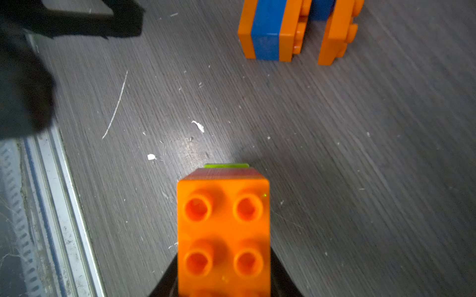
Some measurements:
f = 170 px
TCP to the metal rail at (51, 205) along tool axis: 10 cm
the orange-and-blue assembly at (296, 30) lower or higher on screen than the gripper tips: higher
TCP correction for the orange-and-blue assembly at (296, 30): 4 cm to the right and 10 cm up
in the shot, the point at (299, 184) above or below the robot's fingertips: above
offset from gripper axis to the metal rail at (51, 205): 24 cm to the left and 7 cm down
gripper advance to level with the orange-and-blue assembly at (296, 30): 7 cm
